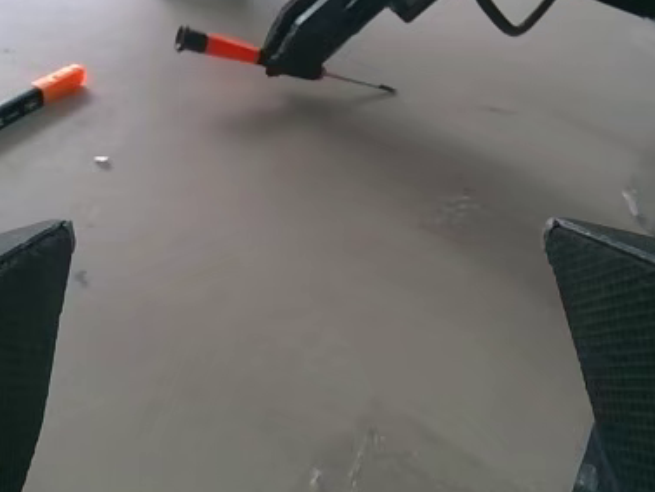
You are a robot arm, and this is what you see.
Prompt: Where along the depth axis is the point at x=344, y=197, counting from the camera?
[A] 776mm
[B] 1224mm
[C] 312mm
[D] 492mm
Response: C

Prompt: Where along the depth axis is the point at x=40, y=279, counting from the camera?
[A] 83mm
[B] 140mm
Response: A

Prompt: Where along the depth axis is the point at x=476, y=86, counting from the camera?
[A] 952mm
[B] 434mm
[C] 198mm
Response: B

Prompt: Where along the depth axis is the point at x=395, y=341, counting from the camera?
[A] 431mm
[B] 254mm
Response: B

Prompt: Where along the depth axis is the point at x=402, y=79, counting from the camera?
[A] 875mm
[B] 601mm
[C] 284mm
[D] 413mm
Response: D

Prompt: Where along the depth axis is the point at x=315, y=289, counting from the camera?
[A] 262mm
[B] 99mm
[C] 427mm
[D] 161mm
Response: A

